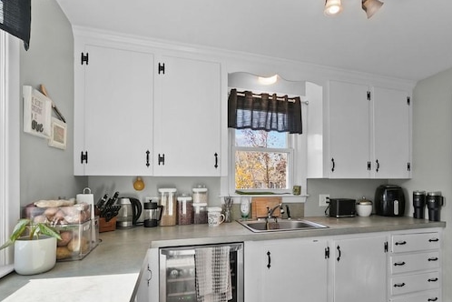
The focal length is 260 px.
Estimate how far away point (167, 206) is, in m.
2.217
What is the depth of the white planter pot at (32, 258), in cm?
106.5
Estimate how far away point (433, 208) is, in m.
2.523
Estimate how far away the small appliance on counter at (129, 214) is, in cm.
212.1
